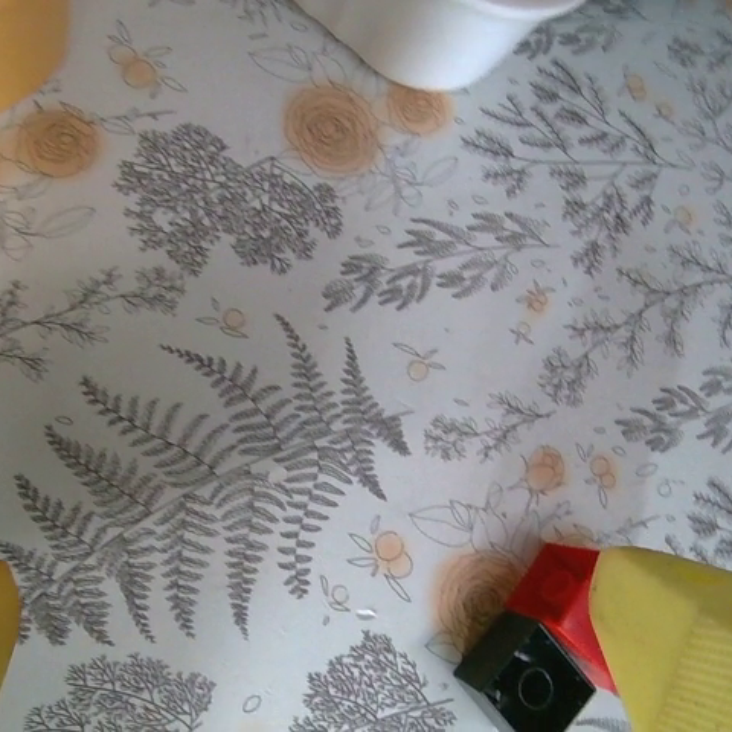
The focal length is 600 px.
### Which way, right or left, should a helper shove the red plastic lego brick at x=549, y=595, as seen by the camera, so the gap between it and the gripper shrinks?
left

### Suppose a hand presses on the camera-view left side of the red plastic lego brick at x=549, y=595 and shoves it sideways; will the red plastic lego brick at x=549, y=595 go away from the gripper or toward the gripper?
away from the gripper

